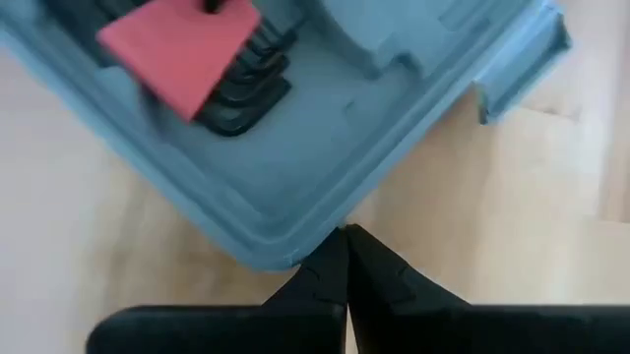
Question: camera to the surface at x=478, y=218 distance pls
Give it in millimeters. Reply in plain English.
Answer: The surface at x=478, y=218 lies at roughly 124 millimeters from the camera.

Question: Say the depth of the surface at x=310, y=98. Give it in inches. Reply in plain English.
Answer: The surface at x=310, y=98 is at a depth of 4.5 inches.

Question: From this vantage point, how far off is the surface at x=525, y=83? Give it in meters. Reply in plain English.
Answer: Relative to the camera, the surface at x=525, y=83 sits at a depth of 0.113 meters.

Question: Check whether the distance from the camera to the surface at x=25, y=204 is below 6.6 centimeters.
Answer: no

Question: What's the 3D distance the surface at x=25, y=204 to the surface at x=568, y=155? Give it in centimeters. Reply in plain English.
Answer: The actual distance between the surface at x=25, y=204 and the surface at x=568, y=155 is close to 19.8 centimeters.

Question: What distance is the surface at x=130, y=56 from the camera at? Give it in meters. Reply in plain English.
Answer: The depth of the surface at x=130, y=56 is 0.086 meters.

